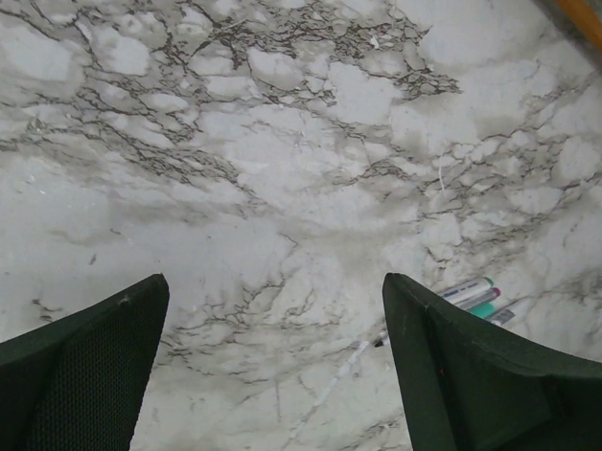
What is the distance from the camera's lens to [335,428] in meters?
0.313

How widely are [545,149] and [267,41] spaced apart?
0.290 m

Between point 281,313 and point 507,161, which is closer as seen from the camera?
point 281,313

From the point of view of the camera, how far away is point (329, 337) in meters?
0.305

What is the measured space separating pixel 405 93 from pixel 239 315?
207 millimetres

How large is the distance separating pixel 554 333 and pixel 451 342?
1.368 feet

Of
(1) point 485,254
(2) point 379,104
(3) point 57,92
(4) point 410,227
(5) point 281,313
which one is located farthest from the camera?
(1) point 485,254

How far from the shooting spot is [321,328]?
0.989 ft

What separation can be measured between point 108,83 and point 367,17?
185 millimetres

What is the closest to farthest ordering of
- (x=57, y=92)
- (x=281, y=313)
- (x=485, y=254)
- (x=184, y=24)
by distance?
(x=57, y=92), (x=184, y=24), (x=281, y=313), (x=485, y=254)

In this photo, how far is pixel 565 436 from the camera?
56mm

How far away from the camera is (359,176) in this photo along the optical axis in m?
0.307

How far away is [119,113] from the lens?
0.234 metres

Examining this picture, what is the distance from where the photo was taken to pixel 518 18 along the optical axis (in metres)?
0.369

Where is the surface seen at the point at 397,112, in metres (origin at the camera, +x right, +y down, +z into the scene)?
(0.073, -0.086, 0.318)

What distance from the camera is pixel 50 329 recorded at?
91 mm

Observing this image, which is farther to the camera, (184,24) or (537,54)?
(537,54)

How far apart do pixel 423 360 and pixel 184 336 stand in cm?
18.8

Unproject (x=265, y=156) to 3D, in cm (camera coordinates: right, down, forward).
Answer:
(-2.4, -4.5, 27.4)

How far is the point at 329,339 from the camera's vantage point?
0.305 metres

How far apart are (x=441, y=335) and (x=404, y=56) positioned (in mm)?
276

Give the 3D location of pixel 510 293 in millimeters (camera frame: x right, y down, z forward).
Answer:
(197, 64, 390)
